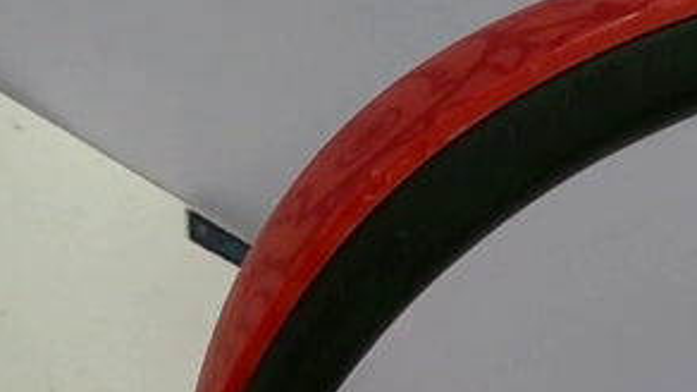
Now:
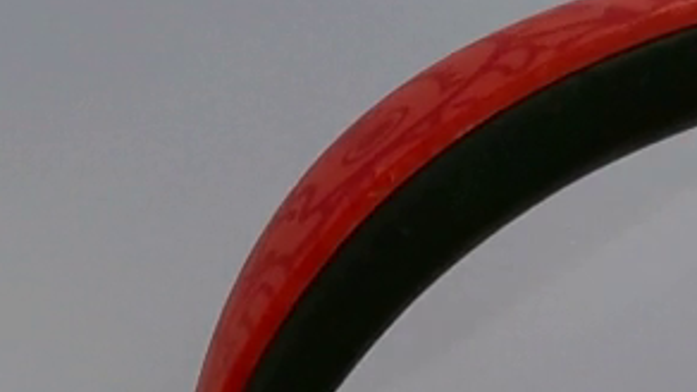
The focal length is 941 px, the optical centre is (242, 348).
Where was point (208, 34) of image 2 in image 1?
out of view
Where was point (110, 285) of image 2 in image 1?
[336, 24]
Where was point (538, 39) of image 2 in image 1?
on the gripper
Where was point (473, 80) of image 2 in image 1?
on the gripper
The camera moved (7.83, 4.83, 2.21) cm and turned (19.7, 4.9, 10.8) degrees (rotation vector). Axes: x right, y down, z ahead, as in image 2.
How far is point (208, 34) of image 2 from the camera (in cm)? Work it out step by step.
Same point in image 1: out of view, so can't triangulate
Depth by eye: about 54.1 cm
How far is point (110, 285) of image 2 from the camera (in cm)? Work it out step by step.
Same point in image 1: (336, 24)
Lens distortion: small
Corrected for the turn = (336, 24) rotated by (-19.7, -4.9, -10.8) degrees = (223, 355)
Parallax in x = 223 - 110 = 113 px
Pixels from centre = 223 - 242 = -19 px
Depth = (focal length * move right - pixels from centre * move ahead) / parallax = (941 * 7.83 - (-19) * 2.21) / 113 = (7368.03 - (-41.99)) / 113 = 7410.02 / 113 = 65.6 cm
